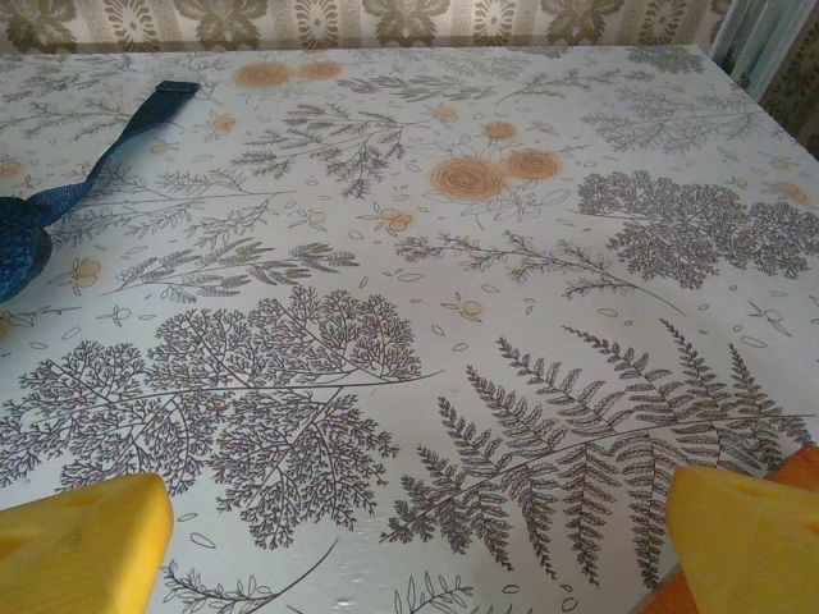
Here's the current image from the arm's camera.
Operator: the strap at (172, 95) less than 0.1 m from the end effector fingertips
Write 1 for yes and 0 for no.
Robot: 0
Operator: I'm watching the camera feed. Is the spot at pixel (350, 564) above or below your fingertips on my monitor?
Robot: below
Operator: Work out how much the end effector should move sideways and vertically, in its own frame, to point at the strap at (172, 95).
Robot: left: 0.158 m; up: 0.060 m
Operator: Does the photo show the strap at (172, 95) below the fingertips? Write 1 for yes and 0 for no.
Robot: 0
